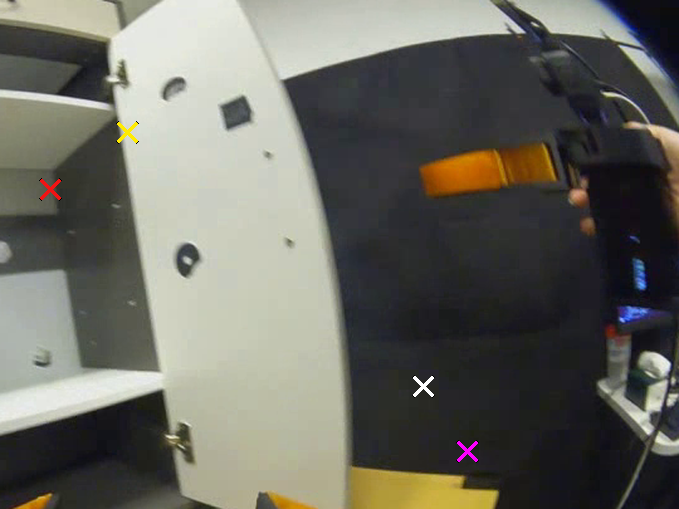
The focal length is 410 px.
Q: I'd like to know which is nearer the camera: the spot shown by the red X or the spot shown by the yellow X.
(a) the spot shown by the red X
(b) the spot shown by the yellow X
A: b
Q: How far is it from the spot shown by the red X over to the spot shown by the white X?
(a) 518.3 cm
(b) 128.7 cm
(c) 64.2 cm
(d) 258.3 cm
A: b
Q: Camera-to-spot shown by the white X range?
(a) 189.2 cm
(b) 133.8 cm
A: b
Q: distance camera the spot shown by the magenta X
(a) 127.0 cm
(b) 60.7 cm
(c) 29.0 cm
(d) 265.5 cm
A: a
